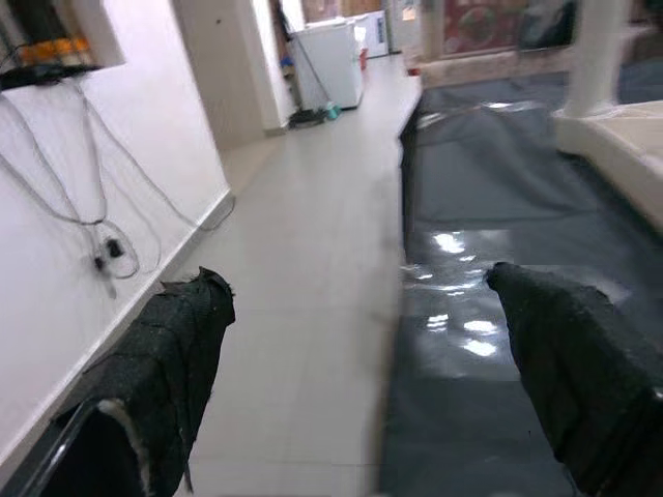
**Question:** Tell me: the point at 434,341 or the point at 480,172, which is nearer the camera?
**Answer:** the point at 434,341

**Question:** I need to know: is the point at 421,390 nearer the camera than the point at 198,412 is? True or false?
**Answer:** false

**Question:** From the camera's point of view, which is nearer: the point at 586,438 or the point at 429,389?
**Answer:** the point at 586,438

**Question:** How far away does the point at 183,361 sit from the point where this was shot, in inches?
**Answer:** 2.9 in

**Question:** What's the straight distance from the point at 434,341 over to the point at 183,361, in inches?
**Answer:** 7.2 in

